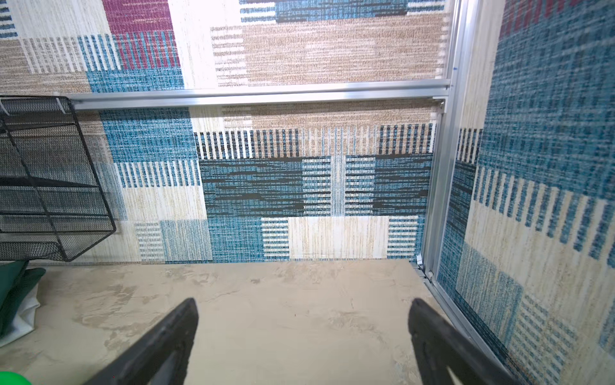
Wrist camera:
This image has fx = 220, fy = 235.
> At what distance from the camera does the spot at pixel (71, 70) appear? Use mm. Answer in a sentence.
It's 468 millimeters away.
> Give the 3D distance separating the spot at pixel (177, 242) and the spot at pixel (186, 215). Use mm. Answer in a sentence.
I get 80 millimeters.
> Along the viewing direction, how far away is the spot at pixel (177, 242)? Use mm. Tell me briefly.
580 millimeters from the camera.
> how far away is the spot at pixel (186, 215) from the camera in this shot
Use mm. Tell me briefly.
About 562 millimeters from the camera.
> Is the spot at pixel (425, 238) nearer to the camera than the spot at pixel (87, 335), or the other way round? Tell me briefly.
the spot at pixel (87, 335)
> What's the z-distance of the spot at pixel (133, 279) from the camera? Use mm. Tell me briefly.
Depth: 510 millimeters.
> From where this photo was taken, how far away is the spot at pixel (435, 243)? Use mm. Answer in a sentence.
I'd estimate 522 millimeters.
